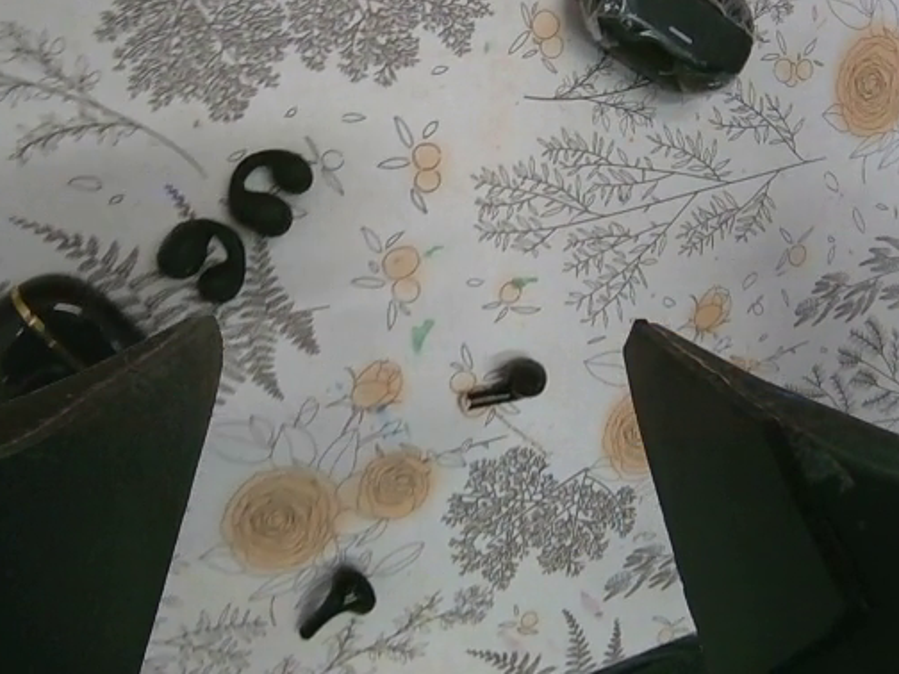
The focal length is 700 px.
> distance gripper fingertips→the earbud at <259, 211>? In mm, please. Tell me briefly.
84 millimeters from the fingertips.
